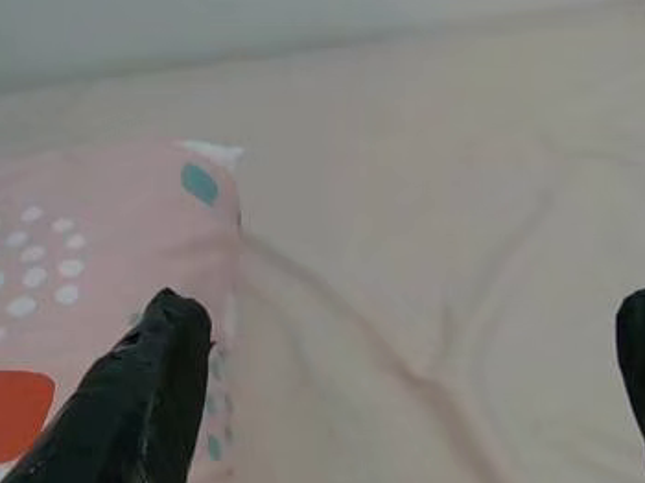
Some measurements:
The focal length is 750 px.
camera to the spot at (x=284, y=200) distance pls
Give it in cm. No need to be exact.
72 cm
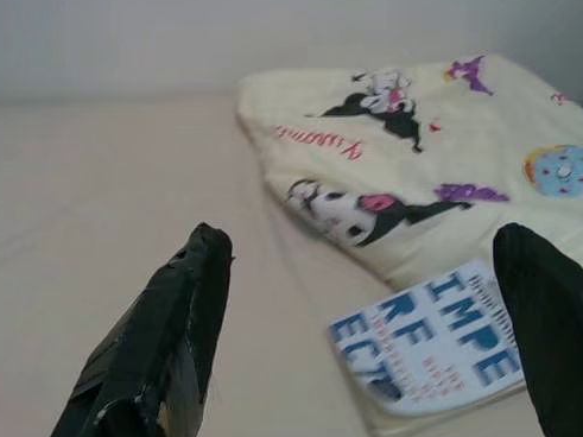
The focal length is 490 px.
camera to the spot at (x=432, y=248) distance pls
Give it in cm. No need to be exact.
58 cm
